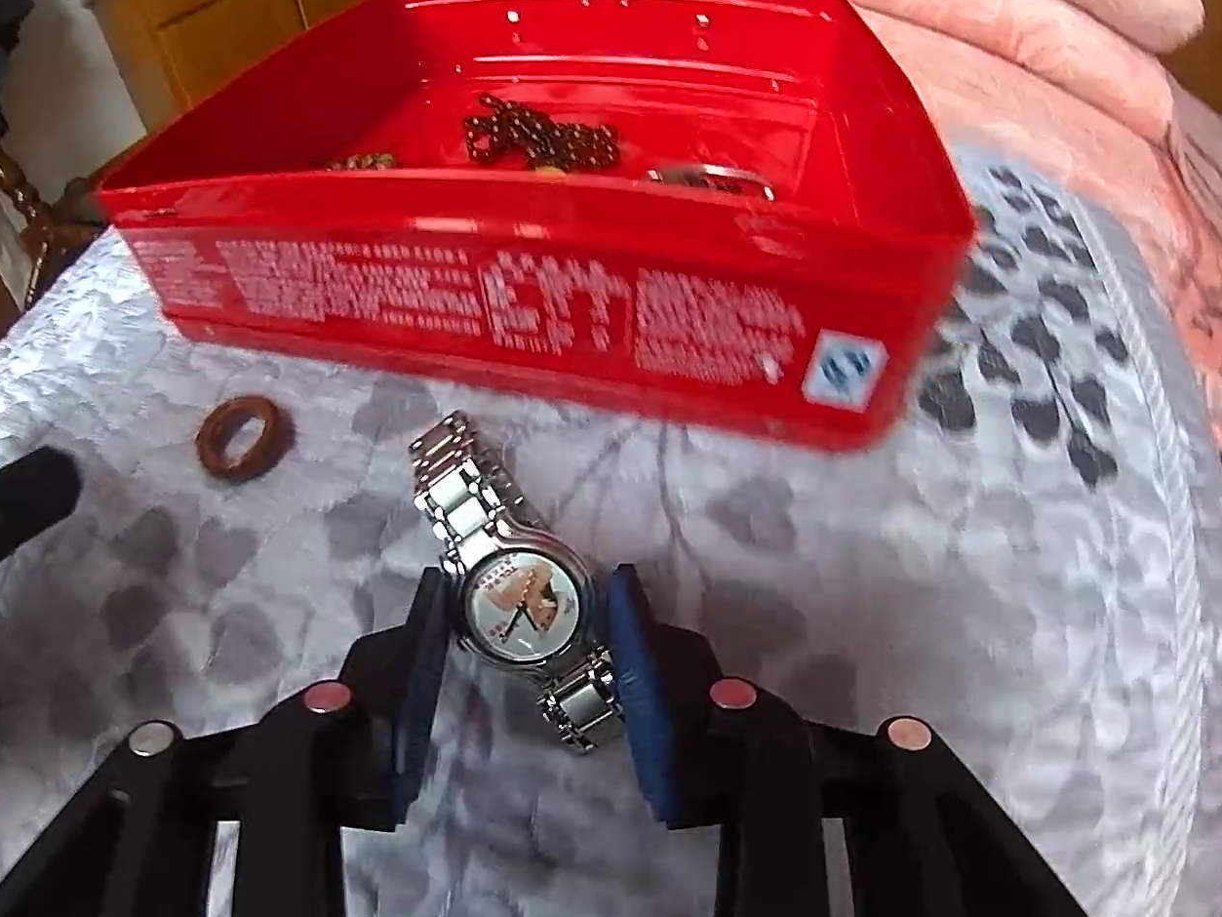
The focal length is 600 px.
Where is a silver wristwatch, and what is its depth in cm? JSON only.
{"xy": [525, 594], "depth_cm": 11.8}
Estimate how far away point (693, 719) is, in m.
0.074
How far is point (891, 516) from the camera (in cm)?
13.0
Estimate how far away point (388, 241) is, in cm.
13.1
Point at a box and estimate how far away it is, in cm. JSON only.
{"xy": [784, 317], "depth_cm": 11.4}
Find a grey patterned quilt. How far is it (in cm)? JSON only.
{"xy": [1023, 573], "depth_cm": 11.3}
